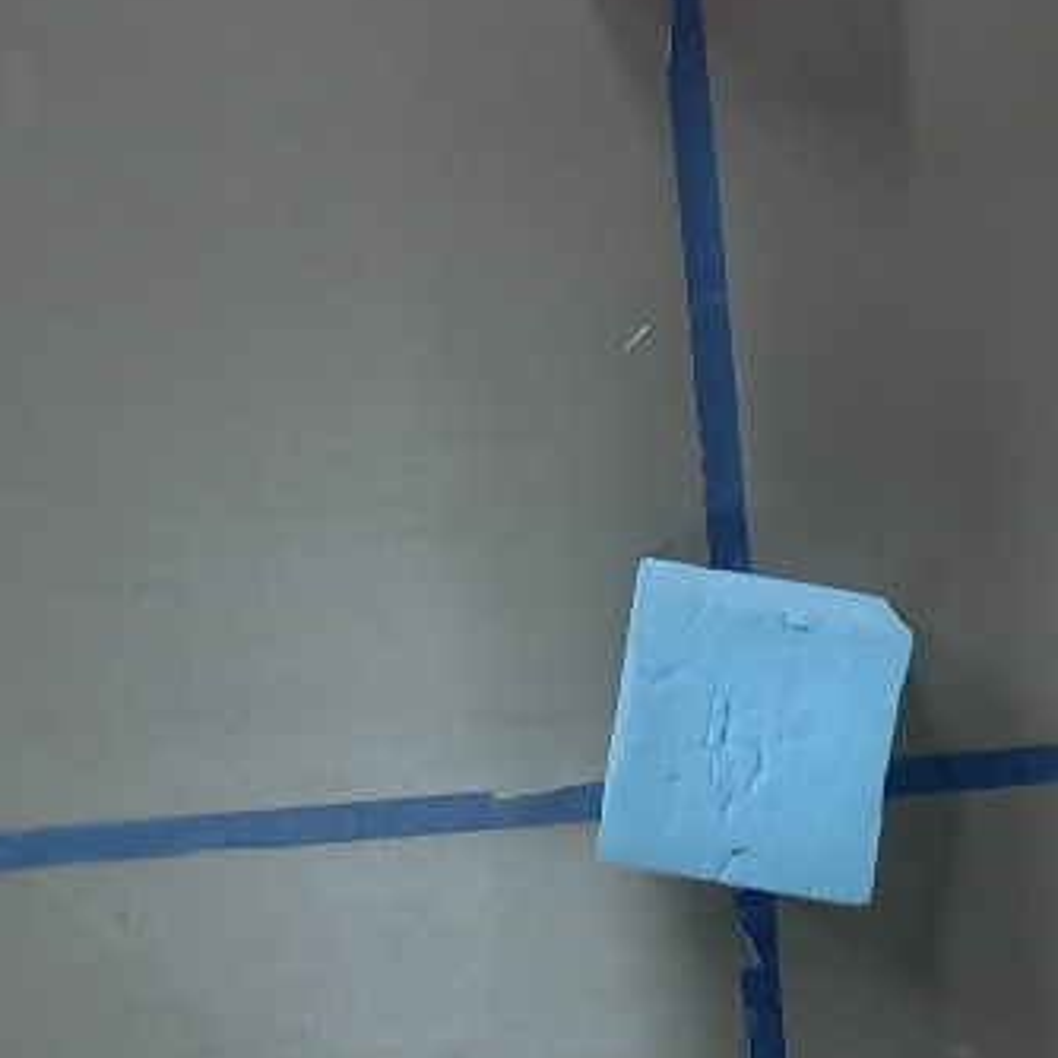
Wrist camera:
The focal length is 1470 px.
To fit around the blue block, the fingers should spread 56 mm.
